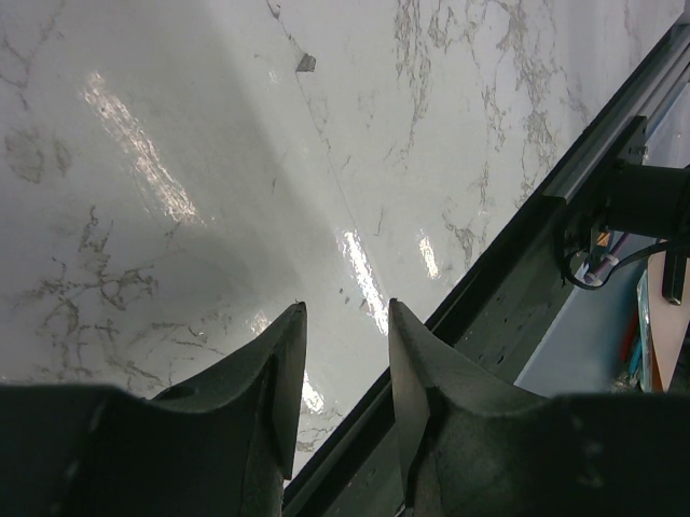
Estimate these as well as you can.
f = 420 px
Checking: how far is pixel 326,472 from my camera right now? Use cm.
Approximately 22.4 centimetres

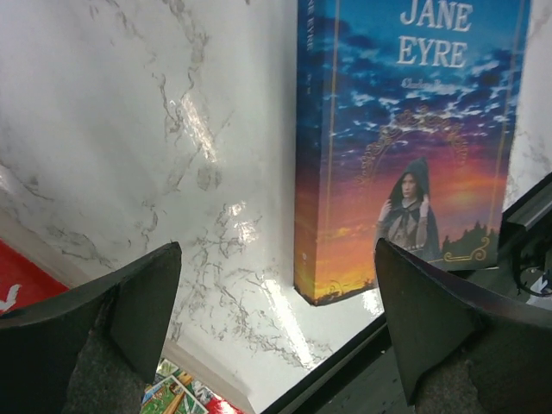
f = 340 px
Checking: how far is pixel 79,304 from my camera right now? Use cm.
Approximately 7.9 centimetres

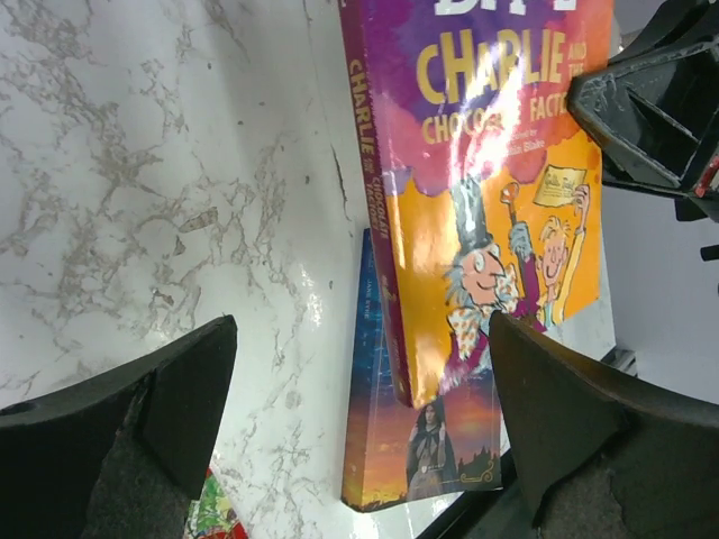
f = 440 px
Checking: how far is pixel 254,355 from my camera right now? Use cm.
Approximately 28.6 centimetres

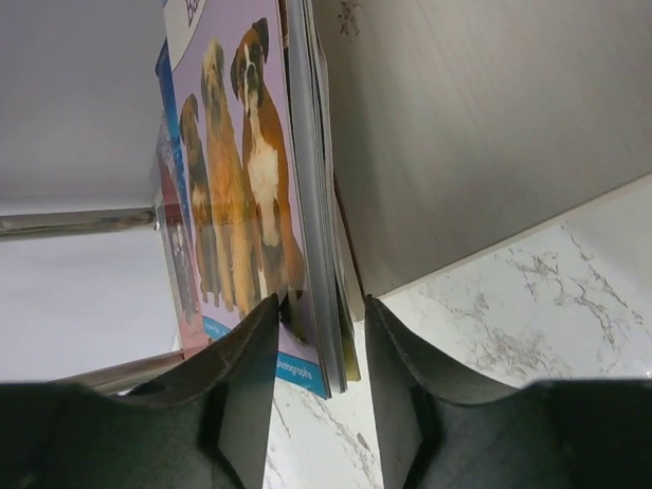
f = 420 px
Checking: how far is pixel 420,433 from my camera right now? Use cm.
Approximately 6.3 centimetres

